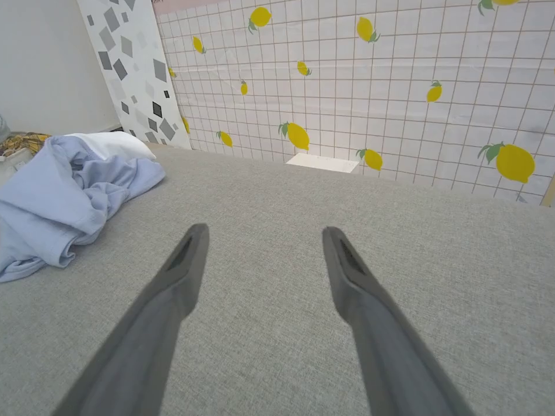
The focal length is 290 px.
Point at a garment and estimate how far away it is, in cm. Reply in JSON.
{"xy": [64, 194], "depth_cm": 30.3}
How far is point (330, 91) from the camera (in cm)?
84.4
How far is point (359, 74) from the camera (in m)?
0.77
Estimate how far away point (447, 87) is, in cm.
67.5
